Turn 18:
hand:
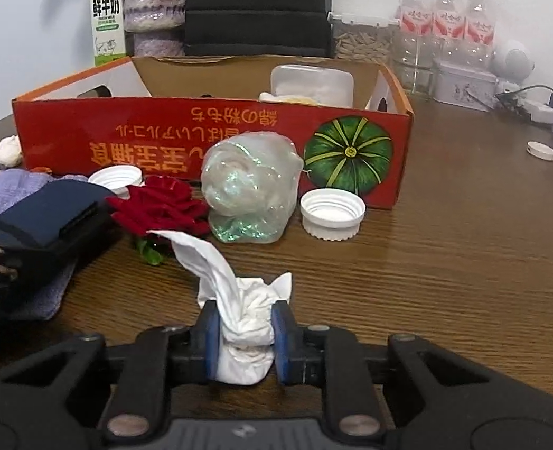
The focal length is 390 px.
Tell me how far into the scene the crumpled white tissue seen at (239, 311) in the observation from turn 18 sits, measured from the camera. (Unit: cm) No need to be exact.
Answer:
approx. 14 cm
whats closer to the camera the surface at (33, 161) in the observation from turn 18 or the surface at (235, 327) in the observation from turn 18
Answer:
the surface at (235, 327) in the observation from turn 18
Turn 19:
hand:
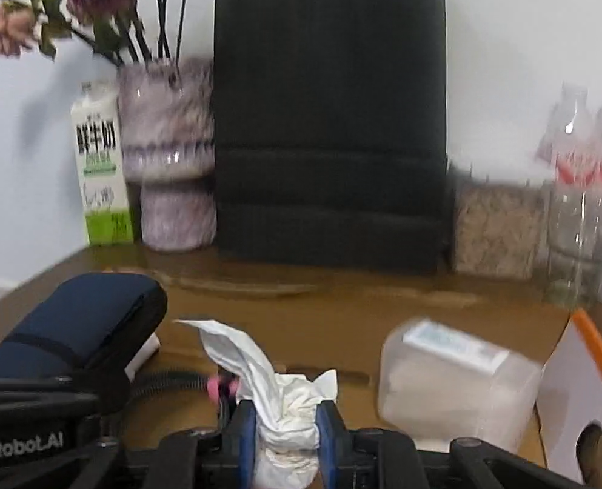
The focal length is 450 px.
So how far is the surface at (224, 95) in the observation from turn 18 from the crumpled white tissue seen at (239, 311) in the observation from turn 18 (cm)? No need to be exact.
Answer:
approx. 40 cm
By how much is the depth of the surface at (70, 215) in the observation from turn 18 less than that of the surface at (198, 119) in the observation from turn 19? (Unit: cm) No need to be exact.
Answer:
32 cm
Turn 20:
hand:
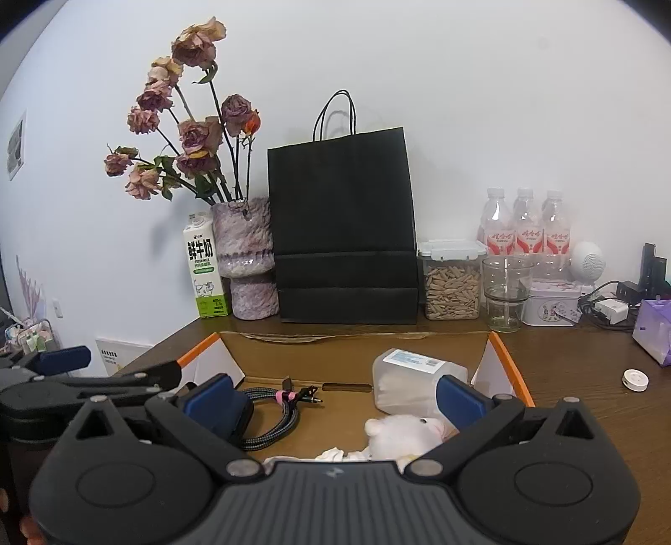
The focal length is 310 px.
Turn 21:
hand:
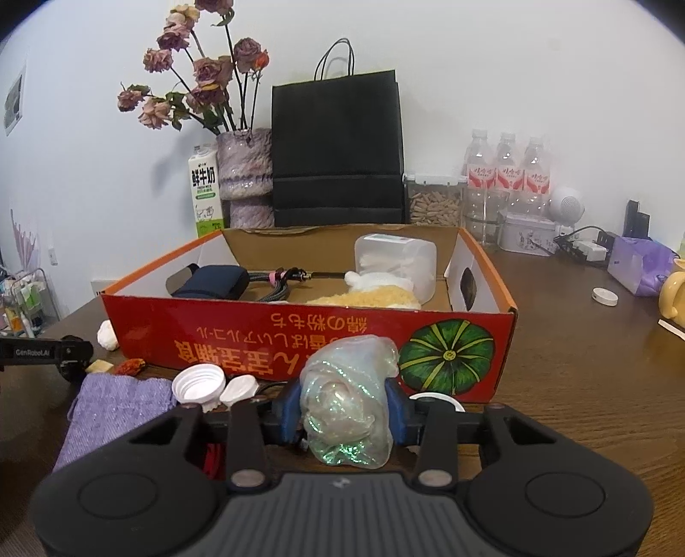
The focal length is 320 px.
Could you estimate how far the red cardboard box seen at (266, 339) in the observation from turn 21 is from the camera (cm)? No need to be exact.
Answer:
approx. 20 cm
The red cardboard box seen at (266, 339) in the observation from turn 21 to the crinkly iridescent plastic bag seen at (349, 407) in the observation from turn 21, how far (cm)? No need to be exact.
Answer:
approx. 10 cm
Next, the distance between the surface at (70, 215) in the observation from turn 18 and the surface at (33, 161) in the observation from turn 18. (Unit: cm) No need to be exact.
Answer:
approx. 17 cm
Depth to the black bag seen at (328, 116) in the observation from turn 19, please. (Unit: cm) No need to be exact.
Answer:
approx. 46 cm
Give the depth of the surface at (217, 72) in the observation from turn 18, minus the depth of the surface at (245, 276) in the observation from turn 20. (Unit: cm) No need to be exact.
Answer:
-12 cm
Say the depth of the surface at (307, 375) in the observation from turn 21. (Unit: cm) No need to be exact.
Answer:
approx. 13 cm
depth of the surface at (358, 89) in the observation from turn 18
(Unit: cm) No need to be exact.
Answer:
approx. 45 cm
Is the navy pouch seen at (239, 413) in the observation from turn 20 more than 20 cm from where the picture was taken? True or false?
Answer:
true
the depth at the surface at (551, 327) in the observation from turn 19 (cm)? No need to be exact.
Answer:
approx. 26 cm
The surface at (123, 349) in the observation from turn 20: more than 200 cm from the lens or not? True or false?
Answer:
false
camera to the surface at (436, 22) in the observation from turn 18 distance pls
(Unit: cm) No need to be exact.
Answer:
approx. 60 cm
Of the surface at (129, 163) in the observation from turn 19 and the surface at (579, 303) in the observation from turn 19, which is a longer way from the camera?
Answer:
the surface at (129, 163) in the observation from turn 19
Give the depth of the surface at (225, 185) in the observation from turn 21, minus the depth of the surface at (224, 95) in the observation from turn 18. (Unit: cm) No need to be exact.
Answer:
13 cm
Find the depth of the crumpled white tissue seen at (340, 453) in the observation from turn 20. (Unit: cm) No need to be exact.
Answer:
approx. 24 cm
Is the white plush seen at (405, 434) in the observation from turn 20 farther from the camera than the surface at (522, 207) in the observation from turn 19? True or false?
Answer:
false
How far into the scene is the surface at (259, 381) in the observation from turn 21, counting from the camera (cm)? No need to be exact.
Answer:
approx. 22 cm
